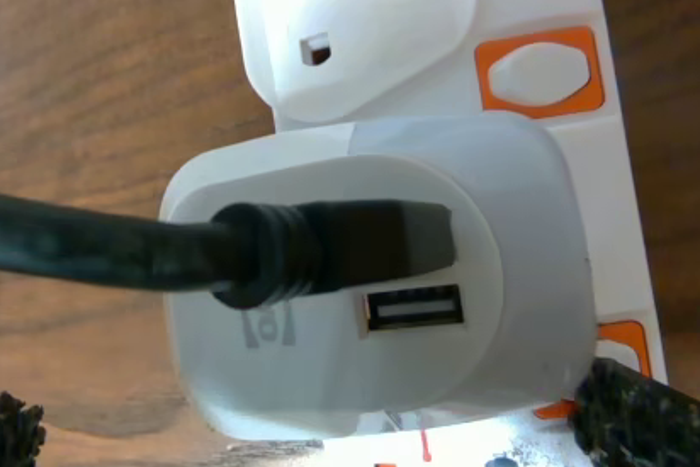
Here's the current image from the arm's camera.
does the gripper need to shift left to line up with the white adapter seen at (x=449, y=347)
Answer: no
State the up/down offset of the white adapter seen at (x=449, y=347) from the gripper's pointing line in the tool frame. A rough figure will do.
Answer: In the tool frame, the up-or-down offset from the tool line to the white adapter seen at (x=449, y=347) is 26 millimeters up.
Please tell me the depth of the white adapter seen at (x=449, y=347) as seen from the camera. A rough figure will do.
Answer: The estimated depth of the white adapter seen at (x=449, y=347) from the camera is 73 millimeters.
